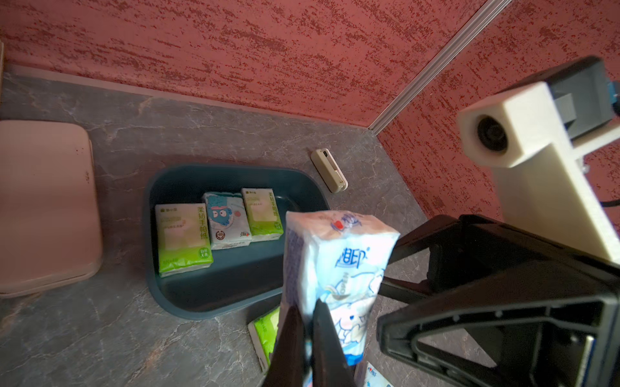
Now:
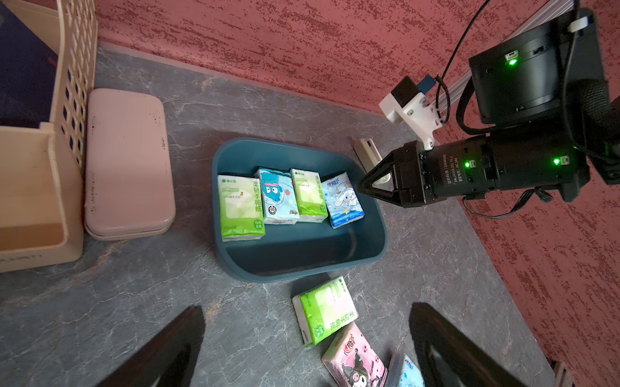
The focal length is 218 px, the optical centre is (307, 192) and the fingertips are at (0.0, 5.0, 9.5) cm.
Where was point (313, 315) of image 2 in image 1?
[269, 341]
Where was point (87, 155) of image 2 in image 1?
out of view
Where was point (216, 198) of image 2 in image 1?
[153, 231]
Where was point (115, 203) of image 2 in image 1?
[22, 253]
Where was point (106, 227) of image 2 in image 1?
[11, 283]
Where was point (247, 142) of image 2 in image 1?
[187, 166]
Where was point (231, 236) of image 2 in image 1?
[173, 270]
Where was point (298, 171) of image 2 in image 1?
[249, 190]
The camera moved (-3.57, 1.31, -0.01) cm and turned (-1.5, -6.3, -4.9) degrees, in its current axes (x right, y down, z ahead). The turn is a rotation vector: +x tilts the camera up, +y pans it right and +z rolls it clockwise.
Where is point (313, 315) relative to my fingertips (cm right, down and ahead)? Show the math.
Match in image 1: (269, 341)
Lens distortion: small
Corrected for the turn = (269, 341) rotated by (1.5, 6.3, 4.9) degrees = (282, 328)
Parallax in x = 282 - 313 = -31 px
Pixels from centre = 282 - 307 = -25 px
Depth = (focal length * move right - pixels from centre * move ahead) / parallax = (218 * (-3.57) - (-25) * (-0.01)) / (-31) = (-778.26 - 0.25) / (-31) = -778.51 / (-31) = 25.1 cm
Right of the camera ≈ 0.7 cm
Down from the camera ≈ 13.4 cm
From the fingertips = (right, down, depth) - fingertips = (0.7, 13.4, 25.1) - (0.0, 5.0, 9.5) = (0.7, 8.4, 15.6) cm
Would the fingertips close on that exact spot? no
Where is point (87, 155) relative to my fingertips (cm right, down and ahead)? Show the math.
Match in image 1: out of view, so can't triangulate
Depth ≈ 20.9 cm
Right of the camera ≈ -21.1 cm
Down from the camera ≈ -3.3 cm
From the fingertips = (right, down, depth) - fingertips = (-21.1, -3.3, 20.9) - (0.0, 5.0, 9.5) = (-21.1, -8.3, 11.4) cm
Would the fingertips close on that exact spot? no
